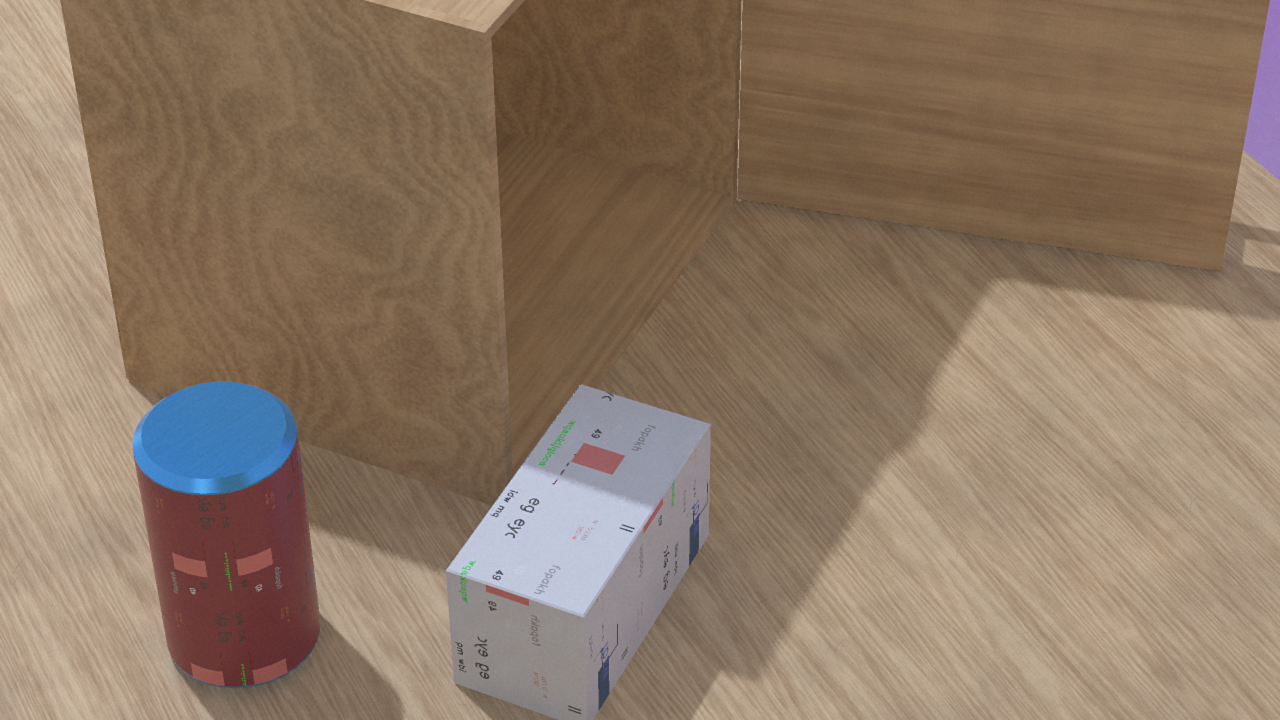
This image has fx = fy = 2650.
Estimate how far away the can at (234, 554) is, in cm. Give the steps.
Physical size ≈ 13.3 cm
Edges: (205, 383), (256, 685)
Apparent size = √((256 - 205)² + (685 - 383)²) = 306 px
Distance = focal length × physical size / apparent size = 2650 × 13.3 / 306 = 115.2 cm
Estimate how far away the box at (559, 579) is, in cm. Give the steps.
Physical size ≈ 14.4 cm
Edges: (488, 694), (666, 411)
Apparent size = √((666 - 488)² + (694 - 411)²) = 334 px
Distance = focal length × physical size / apparent size = 2650 × 14.4 / 334 = 114.3 cm
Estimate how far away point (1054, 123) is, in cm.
129.5
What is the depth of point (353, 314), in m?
1.169
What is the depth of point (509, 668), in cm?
110.2
